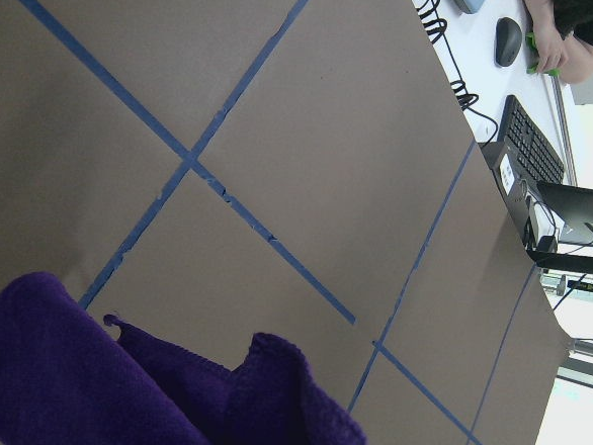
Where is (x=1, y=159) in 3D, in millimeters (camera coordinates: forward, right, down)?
(323, -205, -44)

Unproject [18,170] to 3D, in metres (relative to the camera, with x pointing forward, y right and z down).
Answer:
(0.331, -0.198, -0.037)

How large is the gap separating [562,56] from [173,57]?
1.143m

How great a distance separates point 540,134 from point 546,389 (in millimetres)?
667

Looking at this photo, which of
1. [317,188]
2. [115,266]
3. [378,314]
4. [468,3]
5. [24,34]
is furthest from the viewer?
[468,3]

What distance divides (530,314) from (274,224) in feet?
2.735

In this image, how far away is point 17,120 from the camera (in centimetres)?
32.8

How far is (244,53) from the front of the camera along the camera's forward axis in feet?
1.509

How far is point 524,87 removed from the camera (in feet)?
3.882

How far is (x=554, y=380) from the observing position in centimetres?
126.0

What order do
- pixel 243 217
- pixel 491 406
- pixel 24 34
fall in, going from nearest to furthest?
pixel 24 34 < pixel 243 217 < pixel 491 406

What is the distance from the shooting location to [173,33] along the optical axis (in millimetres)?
405

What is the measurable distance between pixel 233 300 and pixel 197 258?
6.5 centimetres

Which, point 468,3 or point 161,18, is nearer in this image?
point 161,18

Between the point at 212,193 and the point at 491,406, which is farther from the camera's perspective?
the point at 491,406

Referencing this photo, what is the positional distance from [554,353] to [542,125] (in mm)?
610

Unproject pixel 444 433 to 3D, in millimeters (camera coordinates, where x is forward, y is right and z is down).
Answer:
(839, 263, 374)

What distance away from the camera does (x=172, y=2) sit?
1.318 ft

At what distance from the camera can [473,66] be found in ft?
3.214

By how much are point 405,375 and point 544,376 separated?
2.239 ft

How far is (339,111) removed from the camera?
56.6cm

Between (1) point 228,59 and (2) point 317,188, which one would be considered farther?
(2) point 317,188

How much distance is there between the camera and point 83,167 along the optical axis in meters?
0.363
